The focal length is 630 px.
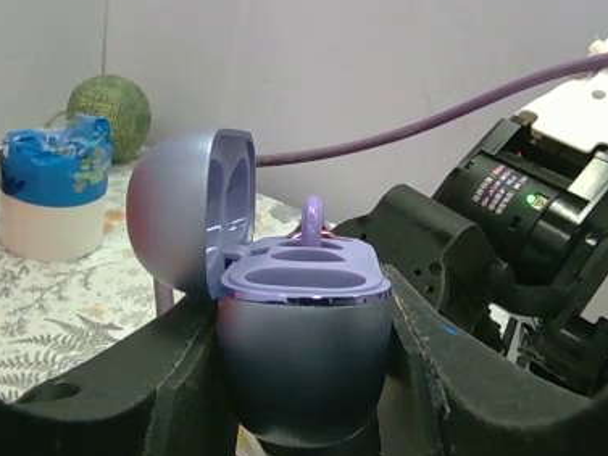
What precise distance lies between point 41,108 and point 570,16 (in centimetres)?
75.4

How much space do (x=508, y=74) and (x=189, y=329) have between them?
2.451ft

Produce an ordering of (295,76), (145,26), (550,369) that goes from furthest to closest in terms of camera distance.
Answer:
(145,26) > (295,76) > (550,369)

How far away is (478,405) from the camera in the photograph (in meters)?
0.069

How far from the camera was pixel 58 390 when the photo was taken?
0.077 meters

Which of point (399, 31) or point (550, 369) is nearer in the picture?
point (550, 369)

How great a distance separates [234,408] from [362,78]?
79.2 cm

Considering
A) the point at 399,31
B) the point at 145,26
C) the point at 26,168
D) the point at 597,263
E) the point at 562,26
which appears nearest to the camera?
the point at 597,263

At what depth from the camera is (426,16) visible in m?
0.786

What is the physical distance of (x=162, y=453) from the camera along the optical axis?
0.075 meters

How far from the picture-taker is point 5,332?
1.858 ft

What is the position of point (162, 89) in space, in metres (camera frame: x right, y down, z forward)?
(-0.226, -0.221, 1.002)

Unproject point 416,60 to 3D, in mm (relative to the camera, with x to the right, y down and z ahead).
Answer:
(147, -218, 809)

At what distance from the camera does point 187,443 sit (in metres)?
0.089

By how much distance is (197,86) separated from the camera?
0.971 metres

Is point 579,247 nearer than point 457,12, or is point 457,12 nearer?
point 579,247

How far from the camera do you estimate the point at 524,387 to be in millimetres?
78

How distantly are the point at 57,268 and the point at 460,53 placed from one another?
53.7cm

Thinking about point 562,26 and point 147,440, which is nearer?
point 147,440

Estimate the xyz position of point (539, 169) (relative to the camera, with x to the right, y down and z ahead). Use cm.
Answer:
(11.3, -2.8, 30.1)

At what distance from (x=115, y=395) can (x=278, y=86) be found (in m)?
0.865

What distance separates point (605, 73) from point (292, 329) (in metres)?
0.300

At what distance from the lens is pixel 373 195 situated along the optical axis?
2.962ft
